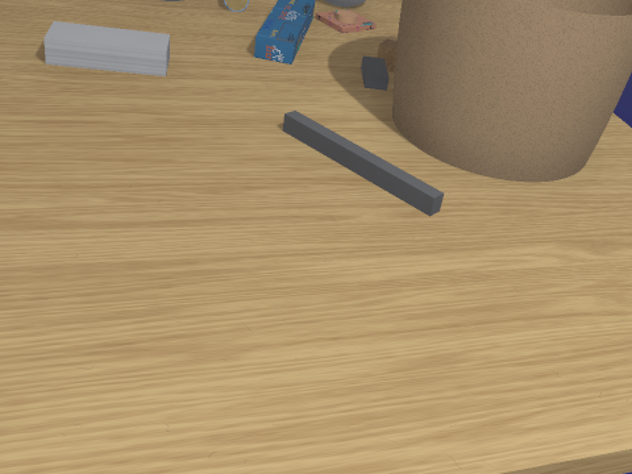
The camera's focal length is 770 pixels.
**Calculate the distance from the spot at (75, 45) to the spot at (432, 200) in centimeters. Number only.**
42.1

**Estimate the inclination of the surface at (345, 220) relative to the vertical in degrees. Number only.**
90

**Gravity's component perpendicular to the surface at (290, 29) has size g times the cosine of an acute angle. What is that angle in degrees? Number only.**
1

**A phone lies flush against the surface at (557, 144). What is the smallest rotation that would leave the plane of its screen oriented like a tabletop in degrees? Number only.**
83

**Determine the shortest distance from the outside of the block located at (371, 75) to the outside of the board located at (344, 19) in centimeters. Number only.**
11.7

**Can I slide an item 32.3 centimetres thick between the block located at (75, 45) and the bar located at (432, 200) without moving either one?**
Nope.

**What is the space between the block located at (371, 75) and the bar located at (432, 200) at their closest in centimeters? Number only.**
15.1

